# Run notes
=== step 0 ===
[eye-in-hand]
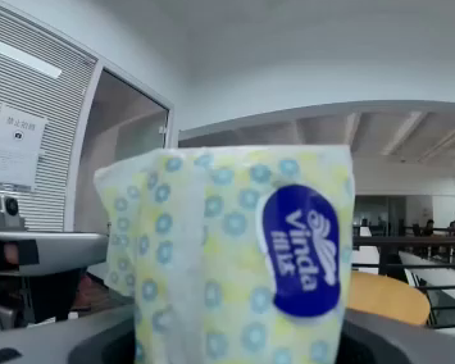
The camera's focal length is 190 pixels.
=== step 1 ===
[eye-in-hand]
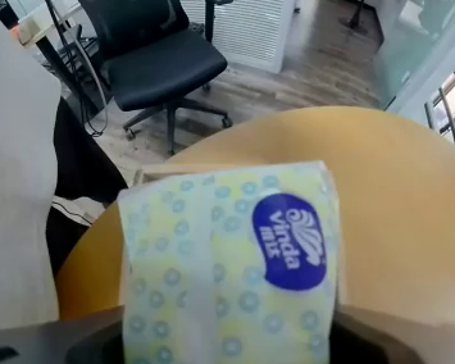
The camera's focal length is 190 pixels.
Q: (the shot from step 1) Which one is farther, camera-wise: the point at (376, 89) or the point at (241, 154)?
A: the point at (376, 89)
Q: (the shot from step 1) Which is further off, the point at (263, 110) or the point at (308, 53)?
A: the point at (308, 53)
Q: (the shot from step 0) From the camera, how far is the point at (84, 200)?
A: 125cm
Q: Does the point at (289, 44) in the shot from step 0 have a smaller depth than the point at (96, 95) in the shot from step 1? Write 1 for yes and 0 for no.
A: 0
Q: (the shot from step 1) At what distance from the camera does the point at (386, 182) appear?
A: 21cm
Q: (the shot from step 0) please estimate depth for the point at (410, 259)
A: 359cm
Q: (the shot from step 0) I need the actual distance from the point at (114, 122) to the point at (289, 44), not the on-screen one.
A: 183cm
